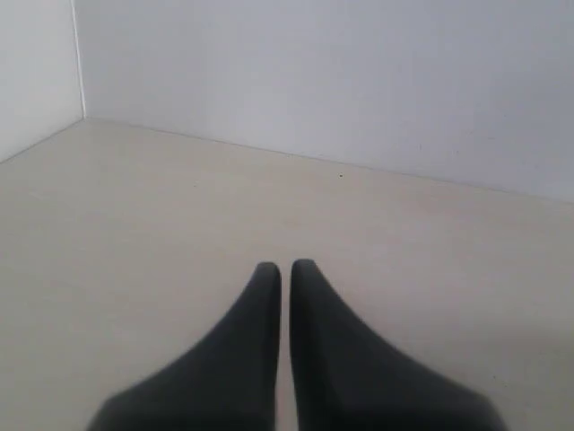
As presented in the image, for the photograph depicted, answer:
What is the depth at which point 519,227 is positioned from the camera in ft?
1.856

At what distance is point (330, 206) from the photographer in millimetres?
567

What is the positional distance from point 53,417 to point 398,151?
53.6 cm

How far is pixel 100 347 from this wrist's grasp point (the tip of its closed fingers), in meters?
0.278

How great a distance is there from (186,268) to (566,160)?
0.531 metres

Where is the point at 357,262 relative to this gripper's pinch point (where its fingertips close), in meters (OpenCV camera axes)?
(0.074, 0.039, 0.347)

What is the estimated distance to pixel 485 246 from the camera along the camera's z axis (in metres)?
0.519

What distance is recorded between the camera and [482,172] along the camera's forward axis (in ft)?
2.138

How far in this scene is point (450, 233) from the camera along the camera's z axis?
53.6 cm

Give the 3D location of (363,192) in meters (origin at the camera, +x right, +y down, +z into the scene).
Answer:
(0.108, -0.004, 0.610)

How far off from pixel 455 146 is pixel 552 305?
27.3 cm

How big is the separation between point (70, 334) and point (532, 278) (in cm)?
44.8

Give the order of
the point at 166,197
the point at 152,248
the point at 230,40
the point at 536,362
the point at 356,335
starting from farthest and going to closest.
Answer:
the point at 230,40, the point at 166,197, the point at 152,248, the point at 536,362, the point at 356,335

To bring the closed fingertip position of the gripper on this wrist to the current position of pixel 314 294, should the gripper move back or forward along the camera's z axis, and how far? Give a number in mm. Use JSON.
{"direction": "back", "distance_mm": 25}

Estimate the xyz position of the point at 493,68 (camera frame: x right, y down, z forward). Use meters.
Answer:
(0.271, -0.165, 0.581)

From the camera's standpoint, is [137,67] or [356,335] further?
[137,67]

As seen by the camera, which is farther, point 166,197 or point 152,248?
point 166,197

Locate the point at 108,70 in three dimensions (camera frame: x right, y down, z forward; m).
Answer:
(-0.279, -0.197, 0.703)

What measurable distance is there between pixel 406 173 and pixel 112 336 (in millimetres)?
480

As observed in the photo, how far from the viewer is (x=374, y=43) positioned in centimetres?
59.8

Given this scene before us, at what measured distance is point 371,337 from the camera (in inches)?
3.09

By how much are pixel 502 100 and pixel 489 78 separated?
0.117 feet

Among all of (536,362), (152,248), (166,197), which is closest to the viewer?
(536,362)

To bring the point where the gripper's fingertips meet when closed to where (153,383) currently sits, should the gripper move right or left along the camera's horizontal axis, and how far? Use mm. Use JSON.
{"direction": "left", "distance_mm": 20}

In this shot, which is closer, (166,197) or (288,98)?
(166,197)

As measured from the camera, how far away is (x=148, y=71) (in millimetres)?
690

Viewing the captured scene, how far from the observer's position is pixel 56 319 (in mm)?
362
